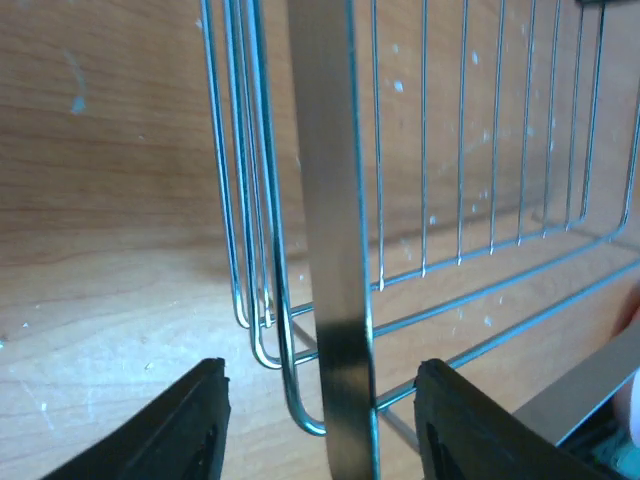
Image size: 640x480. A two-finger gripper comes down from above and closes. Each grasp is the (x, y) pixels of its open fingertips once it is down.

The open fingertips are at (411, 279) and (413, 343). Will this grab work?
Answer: Yes

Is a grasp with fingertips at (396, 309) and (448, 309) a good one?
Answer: No

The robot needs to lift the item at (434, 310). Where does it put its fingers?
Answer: [[425, 332], [430, 286]]

